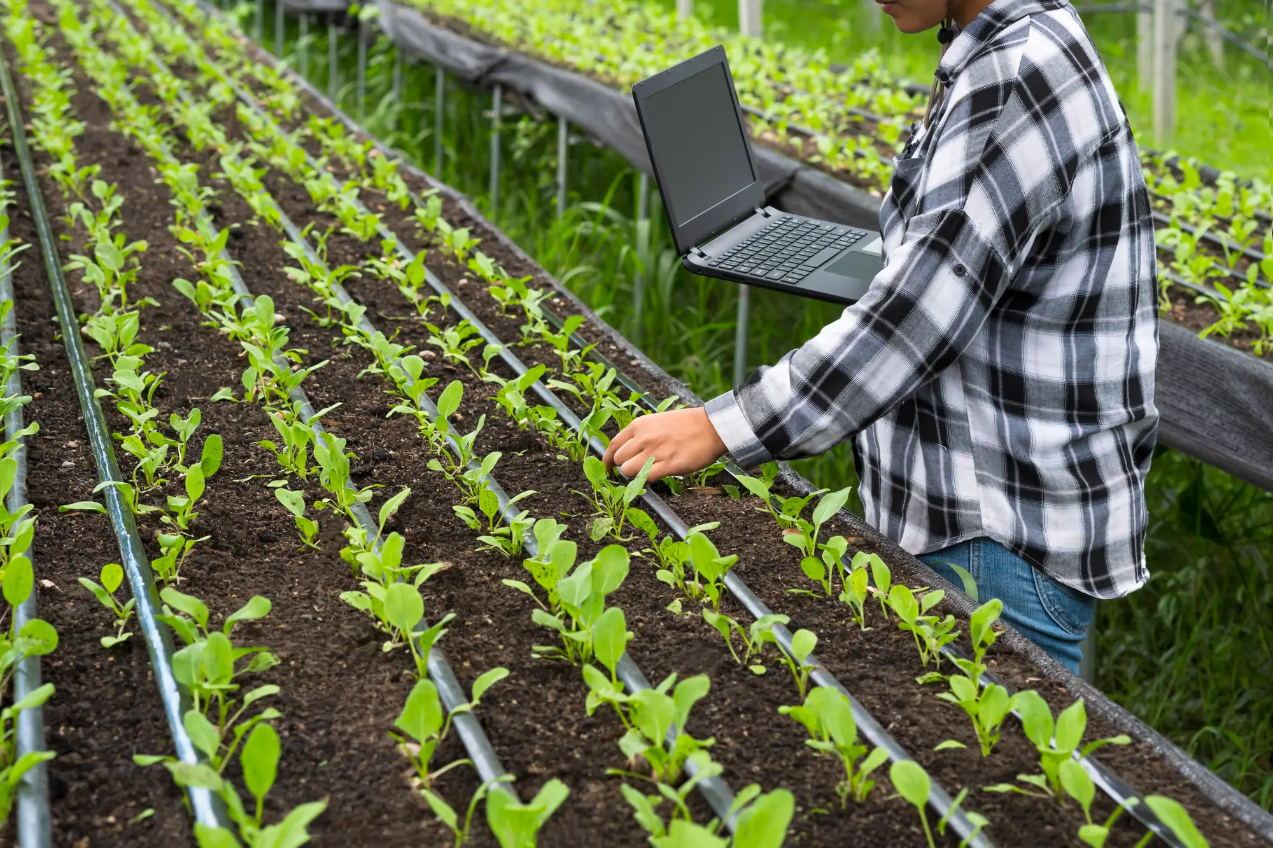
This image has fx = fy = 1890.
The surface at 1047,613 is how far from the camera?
Roughly 1.88m.
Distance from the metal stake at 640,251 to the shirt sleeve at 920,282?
Around 2.11m.
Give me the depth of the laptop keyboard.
2.20m from the camera.
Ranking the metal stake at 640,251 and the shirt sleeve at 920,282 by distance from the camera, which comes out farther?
It's the metal stake.
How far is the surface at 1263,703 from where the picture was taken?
Close to 2.69m.
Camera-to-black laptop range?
That's 2.30m.
